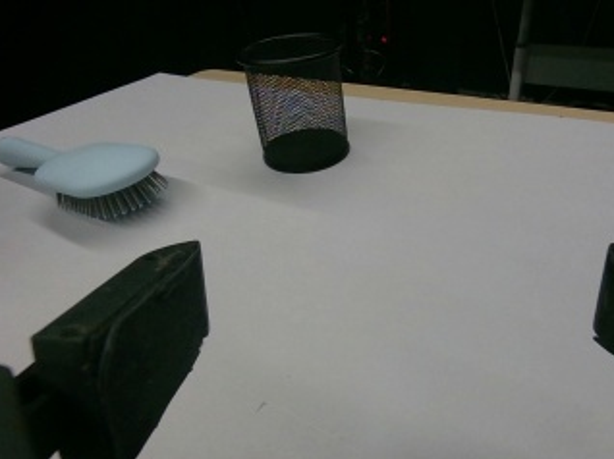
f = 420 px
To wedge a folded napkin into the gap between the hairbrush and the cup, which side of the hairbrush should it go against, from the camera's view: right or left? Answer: right
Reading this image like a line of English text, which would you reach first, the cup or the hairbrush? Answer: the hairbrush
